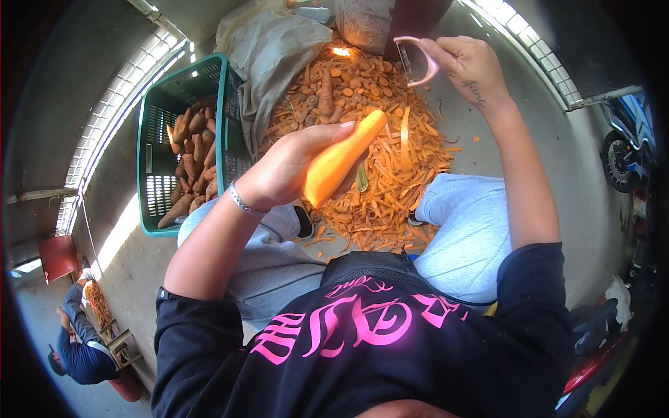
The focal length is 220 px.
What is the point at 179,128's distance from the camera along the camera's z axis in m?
0.55

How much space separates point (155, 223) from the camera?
49.4cm

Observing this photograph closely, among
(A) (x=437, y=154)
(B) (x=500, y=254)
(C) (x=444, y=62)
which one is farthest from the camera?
(A) (x=437, y=154)

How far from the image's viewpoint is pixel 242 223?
0.21m

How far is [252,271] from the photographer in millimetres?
320

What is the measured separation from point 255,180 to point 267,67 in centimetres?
49.3

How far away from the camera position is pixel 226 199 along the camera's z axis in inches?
7.59

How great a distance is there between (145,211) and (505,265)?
87.0 centimetres

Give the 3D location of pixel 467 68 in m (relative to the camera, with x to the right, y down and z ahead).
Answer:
(0.146, -0.156, 0.165)

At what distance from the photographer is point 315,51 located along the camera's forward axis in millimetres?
549

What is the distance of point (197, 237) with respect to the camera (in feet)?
0.68

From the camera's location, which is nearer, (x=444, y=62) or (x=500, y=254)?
(x=444, y=62)

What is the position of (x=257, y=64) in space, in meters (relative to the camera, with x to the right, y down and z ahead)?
(-0.230, -0.425, 0.489)

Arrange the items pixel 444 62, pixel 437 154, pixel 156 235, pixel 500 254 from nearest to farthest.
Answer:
pixel 444 62
pixel 500 254
pixel 156 235
pixel 437 154

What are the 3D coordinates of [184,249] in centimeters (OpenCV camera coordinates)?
(-18.4, 4.8, 21.0)

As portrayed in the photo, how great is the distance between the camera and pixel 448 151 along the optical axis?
705 millimetres

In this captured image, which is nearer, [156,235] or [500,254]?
[500,254]

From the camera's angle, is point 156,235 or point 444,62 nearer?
point 444,62

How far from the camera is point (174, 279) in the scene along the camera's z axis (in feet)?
0.69

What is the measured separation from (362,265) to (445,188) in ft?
1.19

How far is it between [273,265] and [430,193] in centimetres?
48.3

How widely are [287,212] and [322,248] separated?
0.787ft

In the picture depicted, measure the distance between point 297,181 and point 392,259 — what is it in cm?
24.8
